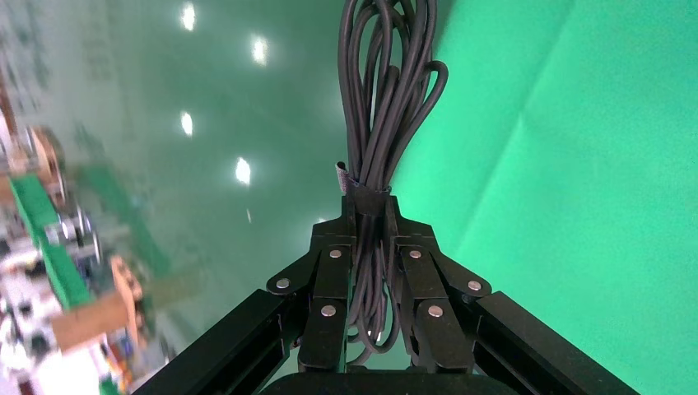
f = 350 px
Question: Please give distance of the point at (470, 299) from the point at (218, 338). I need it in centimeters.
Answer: 6.8

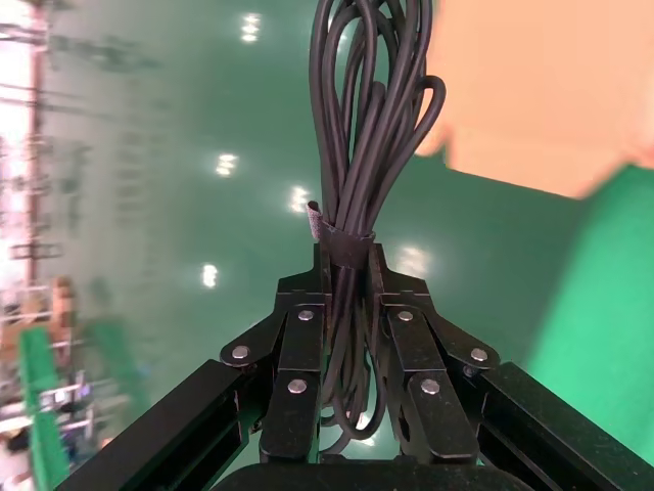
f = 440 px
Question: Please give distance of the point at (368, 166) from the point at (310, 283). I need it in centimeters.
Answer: 4.3

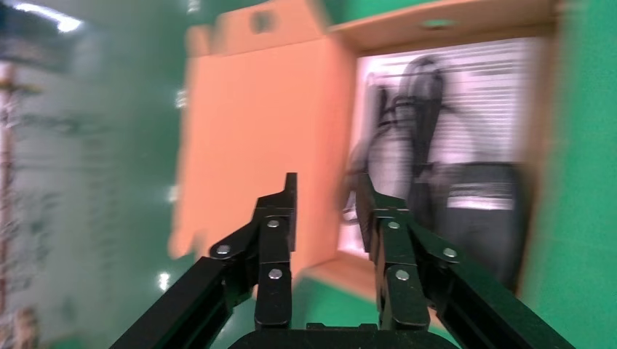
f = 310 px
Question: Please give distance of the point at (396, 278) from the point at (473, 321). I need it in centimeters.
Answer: 2.5

